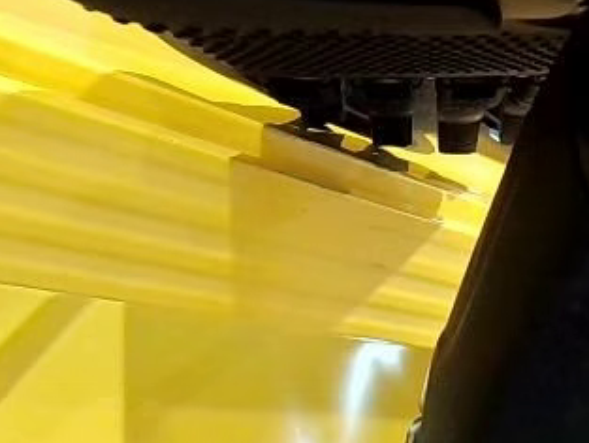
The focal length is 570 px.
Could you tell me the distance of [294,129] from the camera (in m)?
0.119

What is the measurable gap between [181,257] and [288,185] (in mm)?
23

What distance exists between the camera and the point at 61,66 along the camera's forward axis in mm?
111

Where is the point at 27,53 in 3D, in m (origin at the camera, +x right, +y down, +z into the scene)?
(-0.047, -0.031, 0.115)

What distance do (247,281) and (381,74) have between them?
4.9 centimetres

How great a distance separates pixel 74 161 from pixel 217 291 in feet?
0.109

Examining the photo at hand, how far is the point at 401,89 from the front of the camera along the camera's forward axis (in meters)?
0.102

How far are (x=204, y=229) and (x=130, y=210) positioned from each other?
1.2 centimetres

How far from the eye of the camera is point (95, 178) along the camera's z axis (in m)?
0.104

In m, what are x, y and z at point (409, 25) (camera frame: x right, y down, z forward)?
(0.013, -0.023, 0.064)

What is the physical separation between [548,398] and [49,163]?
0.277ft

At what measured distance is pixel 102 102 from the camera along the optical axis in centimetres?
11.3

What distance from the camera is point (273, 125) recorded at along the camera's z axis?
4.44 inches

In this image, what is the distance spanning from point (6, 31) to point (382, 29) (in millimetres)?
84

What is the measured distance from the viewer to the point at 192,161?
106mm

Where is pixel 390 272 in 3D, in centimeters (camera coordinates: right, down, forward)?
(2.0, 1.1, 11.9)

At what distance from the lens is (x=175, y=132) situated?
0.105m

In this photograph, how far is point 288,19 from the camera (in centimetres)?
6.6
